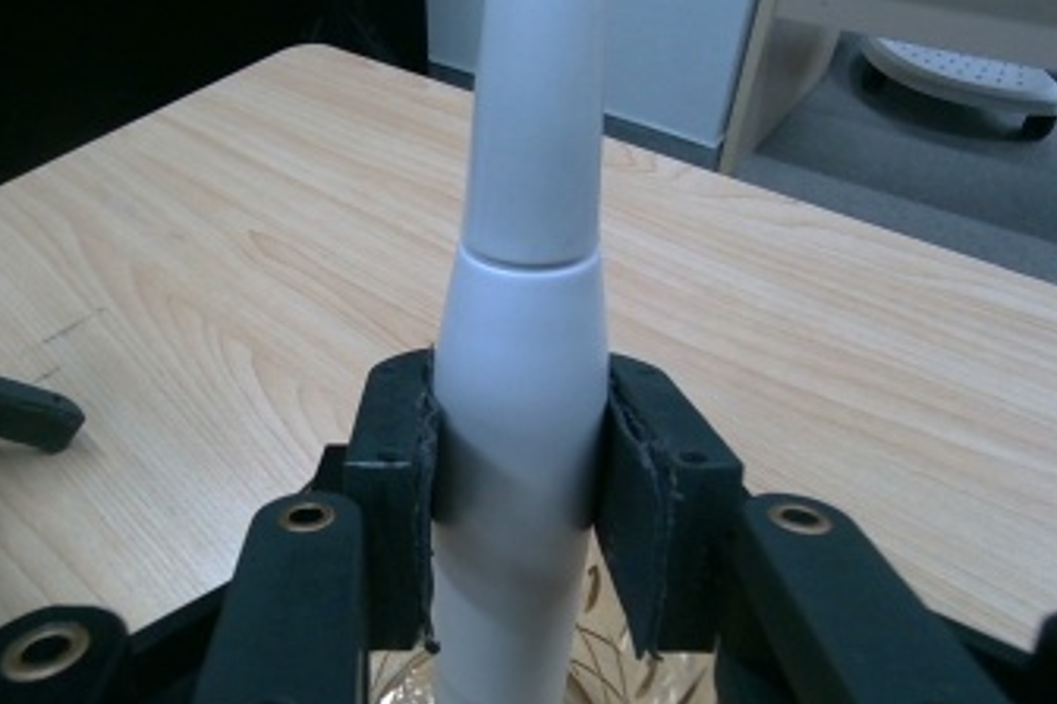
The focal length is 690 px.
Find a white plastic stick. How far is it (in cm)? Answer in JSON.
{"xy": [520, 356], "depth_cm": 8.2}
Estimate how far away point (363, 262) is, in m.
0.325
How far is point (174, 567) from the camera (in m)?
0.225
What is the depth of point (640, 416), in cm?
8.5
